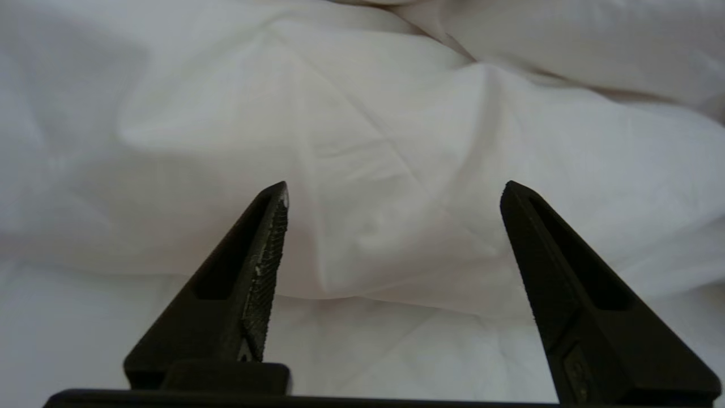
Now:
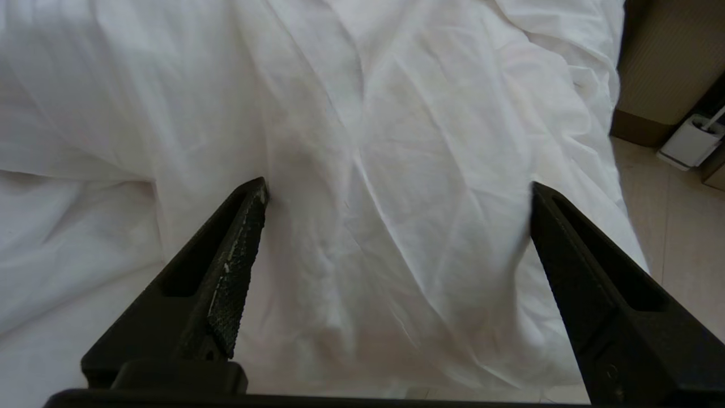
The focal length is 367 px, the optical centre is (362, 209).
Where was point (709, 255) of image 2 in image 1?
out of view
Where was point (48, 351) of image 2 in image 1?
[665, 247]
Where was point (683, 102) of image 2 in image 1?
out of view
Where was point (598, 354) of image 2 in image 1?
on the gripper
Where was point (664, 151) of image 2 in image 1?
out of view
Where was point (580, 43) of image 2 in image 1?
out of view
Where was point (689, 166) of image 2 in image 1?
out of view
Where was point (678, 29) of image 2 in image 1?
out of view
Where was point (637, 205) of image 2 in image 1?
out of view
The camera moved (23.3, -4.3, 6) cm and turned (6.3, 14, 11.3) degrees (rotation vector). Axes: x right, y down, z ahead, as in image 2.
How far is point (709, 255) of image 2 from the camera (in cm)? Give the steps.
Same point in image 1: out of view, so can't triangulate
Estimated depth ~ 99.2 cm
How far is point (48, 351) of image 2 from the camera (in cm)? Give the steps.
Same point in image 1: (665, 247)
Lens distortion: small
Without the rotation = (665, 247) rotated by (-6.3, -14, -11.3) degrees = (544, 235)
Parallax in x = 544 - 48 = 496 px
Pixels from centre = 544 - 362 = 182 px
Depth = (focal length * move right - pixels from centre * move ahead) / parallax = (367 * 23.3 - 182 * 6) / 496 = (8551.1 - 1092) / 496 = 7459.1 / 496 = 15.0 cm
